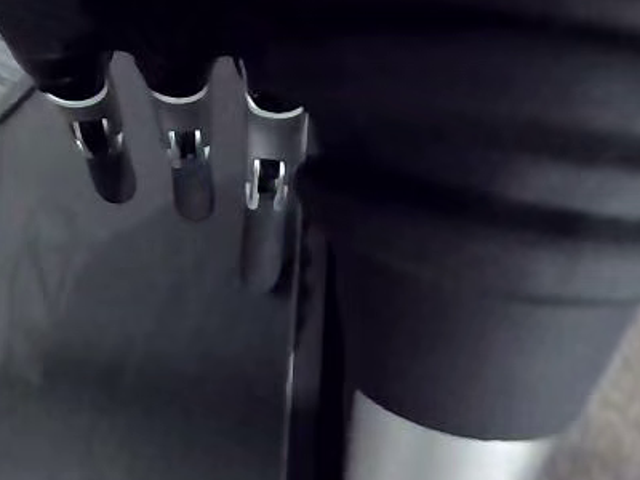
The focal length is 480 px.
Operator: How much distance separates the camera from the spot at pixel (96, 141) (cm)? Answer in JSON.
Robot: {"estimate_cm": 11.9}
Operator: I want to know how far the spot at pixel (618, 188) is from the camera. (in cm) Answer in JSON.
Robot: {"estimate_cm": 5.3}
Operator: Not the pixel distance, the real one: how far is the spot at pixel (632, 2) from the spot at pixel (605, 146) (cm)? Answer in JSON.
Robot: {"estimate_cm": 1.2}
